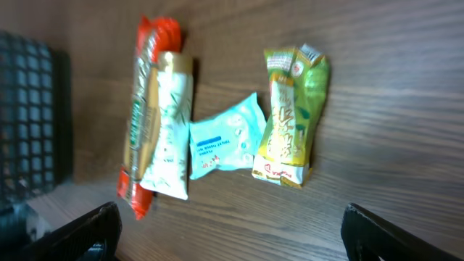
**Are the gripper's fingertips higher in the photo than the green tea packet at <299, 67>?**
no

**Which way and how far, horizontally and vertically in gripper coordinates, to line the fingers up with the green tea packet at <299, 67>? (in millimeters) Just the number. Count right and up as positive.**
(65, 32)

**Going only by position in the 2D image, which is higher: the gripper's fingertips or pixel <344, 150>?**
pixel <344, 150>

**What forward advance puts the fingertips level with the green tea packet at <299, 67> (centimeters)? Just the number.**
15.7

